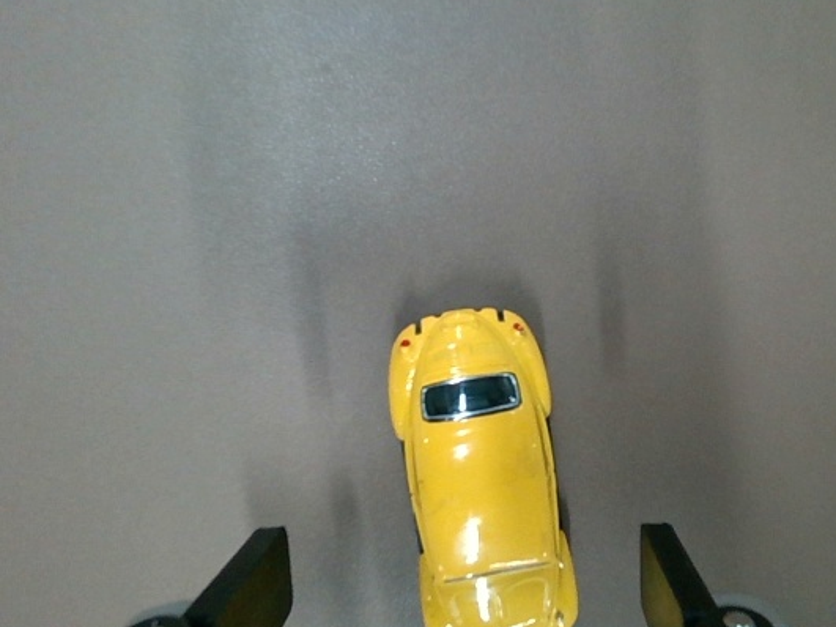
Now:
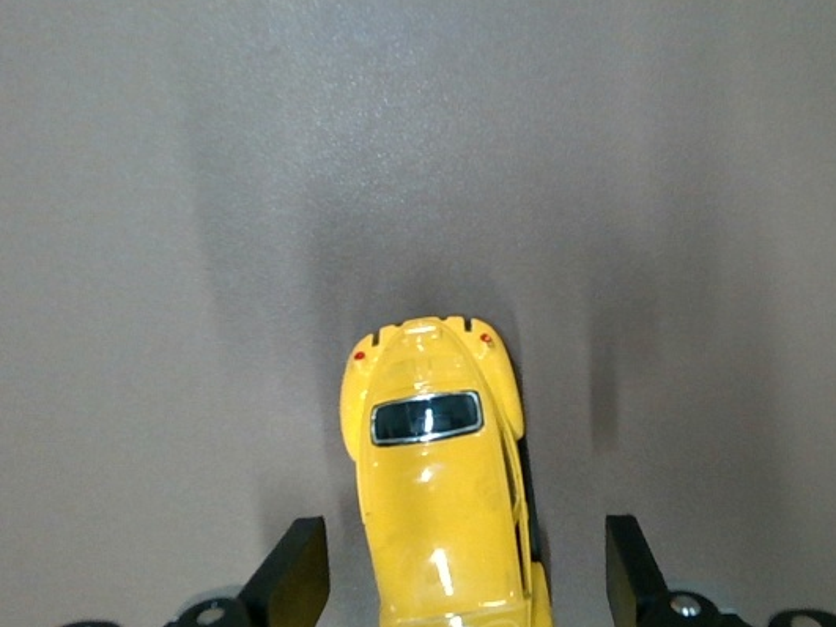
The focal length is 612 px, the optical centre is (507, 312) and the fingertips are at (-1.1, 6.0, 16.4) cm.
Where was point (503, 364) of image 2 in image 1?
[533, 350]
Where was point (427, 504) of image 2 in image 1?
[473, 472]
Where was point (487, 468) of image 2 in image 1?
[525, 440]
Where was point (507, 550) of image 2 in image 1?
[543, 513]
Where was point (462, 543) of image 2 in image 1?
[504, 507]
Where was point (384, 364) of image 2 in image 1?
[429, 351]
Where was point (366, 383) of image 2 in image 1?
[412, 367]
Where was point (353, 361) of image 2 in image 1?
[399, 348]
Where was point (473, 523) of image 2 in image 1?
[513, 489]
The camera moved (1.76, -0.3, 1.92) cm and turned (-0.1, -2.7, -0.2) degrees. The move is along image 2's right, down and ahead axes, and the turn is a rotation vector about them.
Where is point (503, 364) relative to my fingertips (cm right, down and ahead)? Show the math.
Match in image 1: (533, 350)
Lens distortion: small
Corrected for the turn = (533, 350) rotated by (0.1, 2.7, 0.2) degrees = (562, 349)
Parallax in x = 562 − 503 = 59 px
Pixels from centre = 562 − 507 = 55 px
Depth = (focal length × move right − pixels from centre × move ahead) ÷ parallax = (612 × 1.76 − 55 × 1.92) ÷ 59 = (1077.12 − 105.6) ÷ 59 = 971.52 ÷ 59 = 16.5 cm
Right of the camera = (x − centre x) × depth ÷ focal length = (503 − 507) × 16.5 ÷ 612 = -0.1 cm
Down from the camera = (y − centre y) × depth ÷ focal length = (364 − 312) × 16.5 ÷ 612 = 1.4 cm
From the fingertips = (right, down, depth) − fingertips = (-0.1, 1.4, 16.5) − (-1.1, 6.0, 16.4) = (1.0, -4.6, 0.1) cm
Between the fingers? no
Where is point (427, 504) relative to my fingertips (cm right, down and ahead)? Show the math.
Match in image 1: (473, 472)
Lens distortion: small
Corrected for the turn = (473, 472) rotated by (0.1, 2.7, 0.2) degrees = (501, 471)
Parallax in x = 501 − 427 = 74 px
Pixels from centre = 501 − 507 = -6 px
Depth = (focal length × move right − pixels from centre × move ahead) ÷ parallax = (612 × 1.76 − (-6) × 1.92) ÷ 74 = (1077.12 − (-11.52)) ÷ 74 = 1088.64 ÷ 74 = 14.7 cm
Right of the camera = (x − centre x) × depth ÷ focal length = (427 − 507) × 14.7 ÷ 612 = -1.9 cm
Down from the camera = (y − centre y) × depth ÷ focal length = (504 − 312) × 14.7 ÷ 612 = 4.6 cm
From the fingertips = (right, down, depth) − fingertips = (-1.9, 4.6, 14.7) − (-1.1, 6.0, 16.4) = (-0.8, -1.4, -1.7) cm
Between the fingers? maybe
